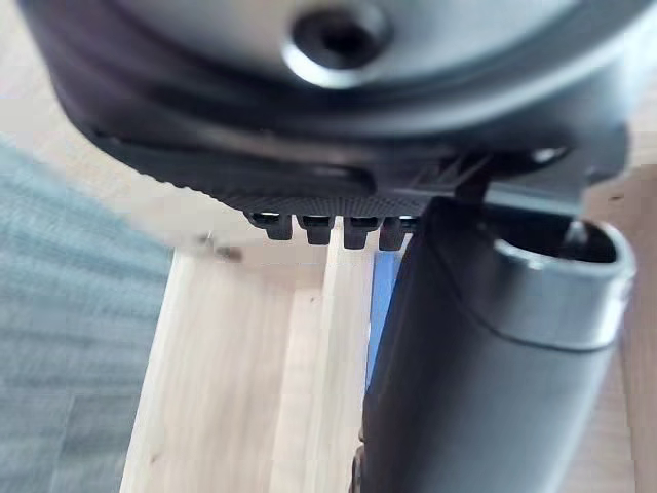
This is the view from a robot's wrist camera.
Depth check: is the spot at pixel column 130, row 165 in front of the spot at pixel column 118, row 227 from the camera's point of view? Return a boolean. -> True
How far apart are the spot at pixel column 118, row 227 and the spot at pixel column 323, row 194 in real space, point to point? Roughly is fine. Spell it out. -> Twenty-nine inches
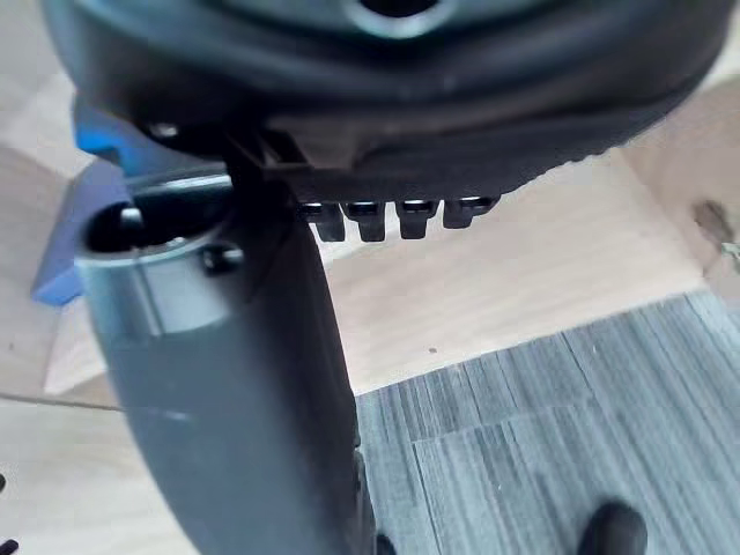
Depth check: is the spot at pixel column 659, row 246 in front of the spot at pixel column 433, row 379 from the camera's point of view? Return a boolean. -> True
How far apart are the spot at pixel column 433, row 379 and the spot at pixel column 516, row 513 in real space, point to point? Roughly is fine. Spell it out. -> Ten inches
